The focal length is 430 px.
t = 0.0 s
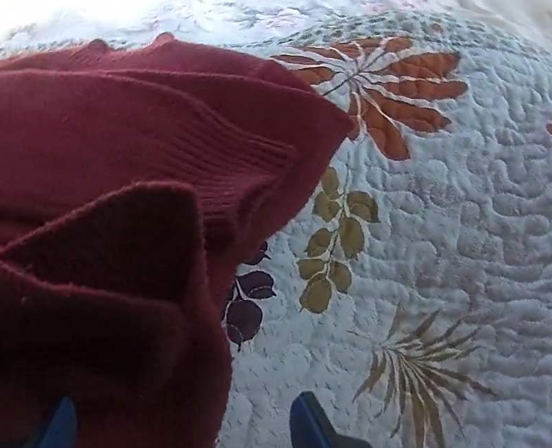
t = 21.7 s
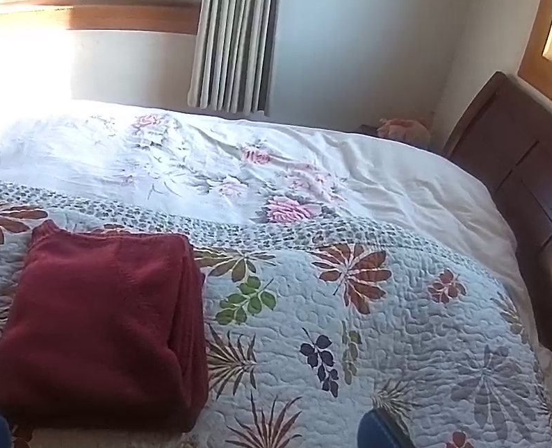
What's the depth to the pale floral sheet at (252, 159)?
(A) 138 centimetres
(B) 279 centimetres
A
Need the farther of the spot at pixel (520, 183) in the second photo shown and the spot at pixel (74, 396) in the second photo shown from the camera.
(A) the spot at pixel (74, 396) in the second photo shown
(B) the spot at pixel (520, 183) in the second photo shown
B
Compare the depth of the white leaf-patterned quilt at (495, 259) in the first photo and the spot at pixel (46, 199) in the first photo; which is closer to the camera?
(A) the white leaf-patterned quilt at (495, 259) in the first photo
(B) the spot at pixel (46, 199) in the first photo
B
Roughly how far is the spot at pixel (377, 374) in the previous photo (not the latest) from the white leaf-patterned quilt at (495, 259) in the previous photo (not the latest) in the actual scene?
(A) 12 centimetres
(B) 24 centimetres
A
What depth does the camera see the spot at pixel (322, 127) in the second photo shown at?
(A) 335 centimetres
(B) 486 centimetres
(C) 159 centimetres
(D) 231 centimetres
D
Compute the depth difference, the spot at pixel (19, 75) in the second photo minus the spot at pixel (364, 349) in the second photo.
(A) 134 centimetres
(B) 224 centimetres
A
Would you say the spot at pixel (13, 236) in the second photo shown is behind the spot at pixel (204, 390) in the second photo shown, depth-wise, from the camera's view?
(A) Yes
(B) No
A
